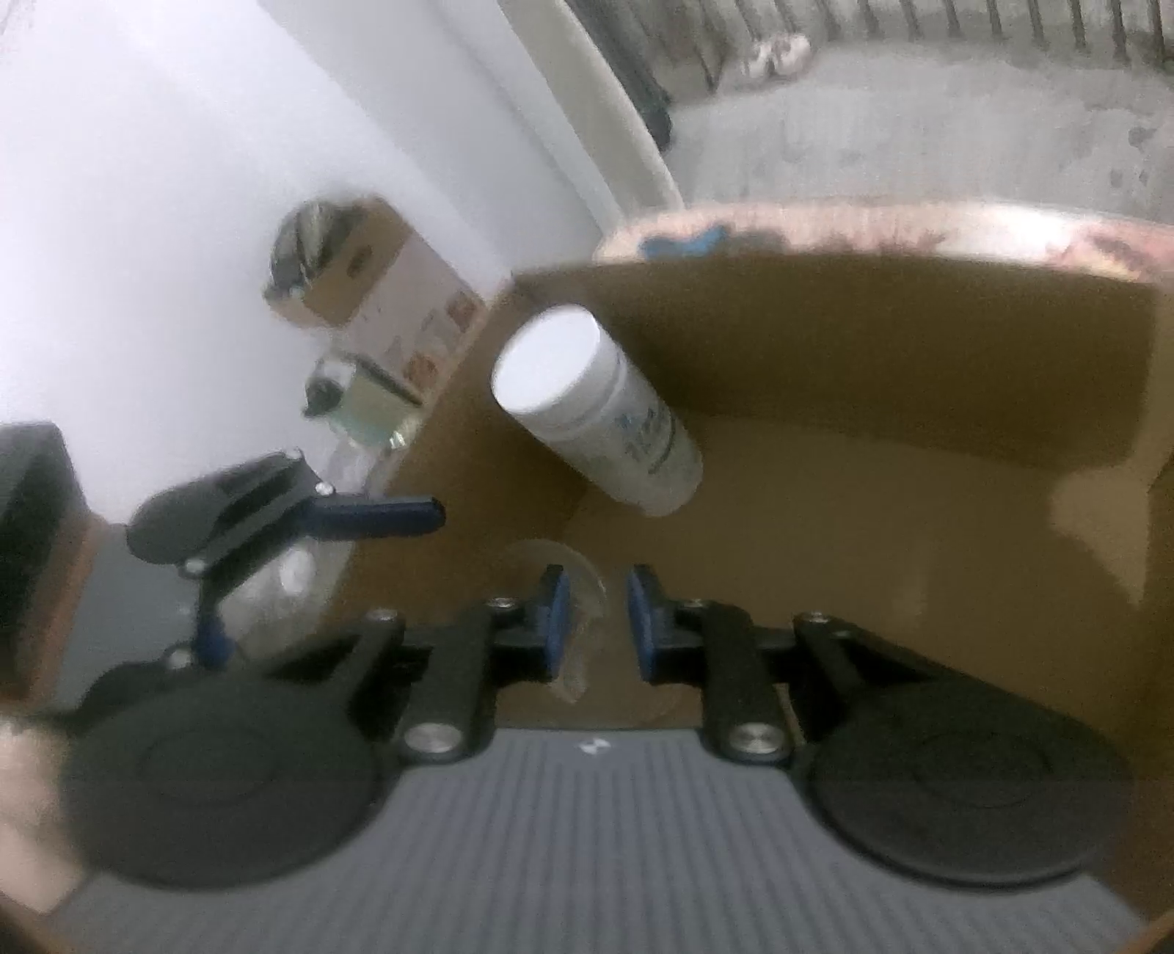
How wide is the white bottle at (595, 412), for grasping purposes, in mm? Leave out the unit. 49
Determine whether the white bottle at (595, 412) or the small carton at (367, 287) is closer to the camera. white bottle
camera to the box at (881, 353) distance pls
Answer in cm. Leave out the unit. 18.7
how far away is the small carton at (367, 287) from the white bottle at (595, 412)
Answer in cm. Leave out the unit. 109.9
